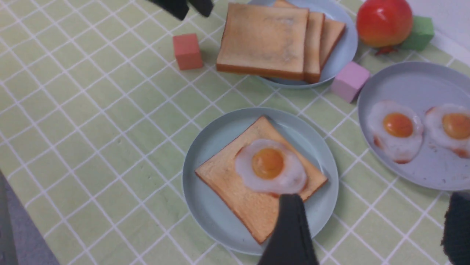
Q1. With 12 o'clock as straight ahead, which is closer to the direction of the egg seen at (394, 122) for a viewer in front of the camera looking back at it: 9 o'clock or 3 o'clock?
[A] 3 o'clock
[B] 9 o'clock
A1. B

Q2. Splitting the photo down the middle, which half would be wrong to throw away if the egg seen at (394, 122) is needed, right or left?
[A] right
[B] left
A2. A

